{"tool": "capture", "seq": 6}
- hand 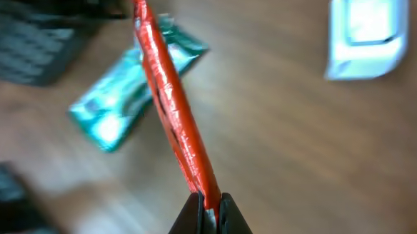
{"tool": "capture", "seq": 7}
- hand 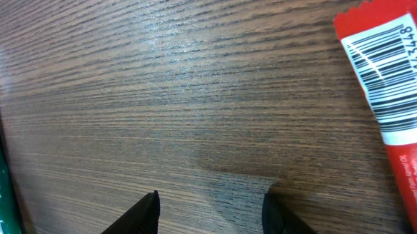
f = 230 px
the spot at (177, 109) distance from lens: 10.6 cm.
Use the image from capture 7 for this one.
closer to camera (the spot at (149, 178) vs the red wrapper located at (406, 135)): The red wrapper located at (406, 135).
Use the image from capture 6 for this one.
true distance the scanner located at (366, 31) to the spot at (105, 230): 54.2 cm.
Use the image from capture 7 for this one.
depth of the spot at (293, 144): 8.5 cm.
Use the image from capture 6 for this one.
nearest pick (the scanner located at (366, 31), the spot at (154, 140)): The scanner located at (366, 31).
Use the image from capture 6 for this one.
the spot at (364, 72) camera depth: 36.9 cm.
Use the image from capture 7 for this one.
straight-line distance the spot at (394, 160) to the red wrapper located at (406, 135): 0.9 cm.
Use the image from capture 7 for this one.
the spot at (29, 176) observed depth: 19.4 cm.
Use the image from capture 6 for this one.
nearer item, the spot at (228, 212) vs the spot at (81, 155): The spot at (228, 212).
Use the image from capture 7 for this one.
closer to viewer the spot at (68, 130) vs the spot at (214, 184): The spot at (214, 184).
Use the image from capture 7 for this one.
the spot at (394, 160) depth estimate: 6.4 cm.
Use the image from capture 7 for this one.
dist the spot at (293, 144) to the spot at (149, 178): 7.9 cm.
